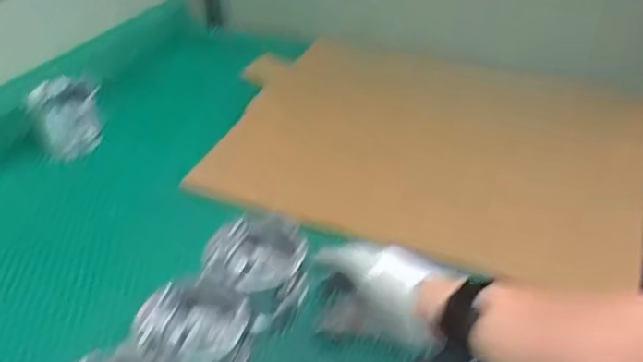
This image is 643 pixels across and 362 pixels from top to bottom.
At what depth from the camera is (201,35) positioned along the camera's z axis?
131.8 cm

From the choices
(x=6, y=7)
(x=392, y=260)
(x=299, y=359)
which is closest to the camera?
(x=392, y=260)

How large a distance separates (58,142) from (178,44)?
41.5cm

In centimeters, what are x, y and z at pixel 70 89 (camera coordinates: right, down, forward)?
(-37.2, -13.6, 97.6)

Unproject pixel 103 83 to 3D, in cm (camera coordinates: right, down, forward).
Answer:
(-50.0, -22.3, 150.5)

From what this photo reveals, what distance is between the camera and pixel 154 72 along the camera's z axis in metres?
1.450

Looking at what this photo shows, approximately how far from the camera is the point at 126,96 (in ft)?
5.014

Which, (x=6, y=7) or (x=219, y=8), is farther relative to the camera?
(x=219, y=8)

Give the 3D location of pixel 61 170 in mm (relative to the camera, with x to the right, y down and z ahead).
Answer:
(-421, -17, 1066)

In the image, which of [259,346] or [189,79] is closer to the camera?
[259,346]

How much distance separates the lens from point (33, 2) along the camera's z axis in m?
1.049

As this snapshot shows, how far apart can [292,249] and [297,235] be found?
0.017 m

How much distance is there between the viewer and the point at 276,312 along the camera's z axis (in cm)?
71.8

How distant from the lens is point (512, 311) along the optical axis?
1.651ft

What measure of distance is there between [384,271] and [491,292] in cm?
11.7

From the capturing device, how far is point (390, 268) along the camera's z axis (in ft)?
1.995

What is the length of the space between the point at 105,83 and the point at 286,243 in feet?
3.055

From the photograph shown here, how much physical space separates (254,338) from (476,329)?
26.6 cm

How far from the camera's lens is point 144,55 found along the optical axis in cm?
140.9

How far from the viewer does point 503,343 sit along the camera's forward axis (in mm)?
492

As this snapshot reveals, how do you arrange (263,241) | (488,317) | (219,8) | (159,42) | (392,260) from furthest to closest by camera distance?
(219,8)
(159,42)
(263,241)
(392,260)
(488,317)

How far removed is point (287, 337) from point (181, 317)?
12.0 centimetres

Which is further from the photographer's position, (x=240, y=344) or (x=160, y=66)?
(x=160, y=66)
